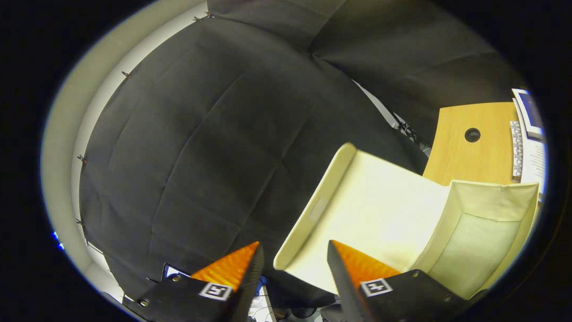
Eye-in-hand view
What's the straight distance from the black booth cloth at (x=205, y=152) over to point (x=165, y=241) (metres)? Roughly is fine. -> 0.52 m.
Estimate depth: point (x=334, y=65). Answer in metres. Roughly is fine. -> 0.69 m.
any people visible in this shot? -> No, there's nobody in view.
Check whether the distance from the camera to the black booth cloth at (x=205, y=152) exceeds 0.9 m. -> No.
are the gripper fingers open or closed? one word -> Open
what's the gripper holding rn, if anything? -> Nothing is held between the gripper's fingers.
Tell me the distance from the camera to point (x=266, y=213). Answer in metres. Roughly is fine. -> 0.66 m.
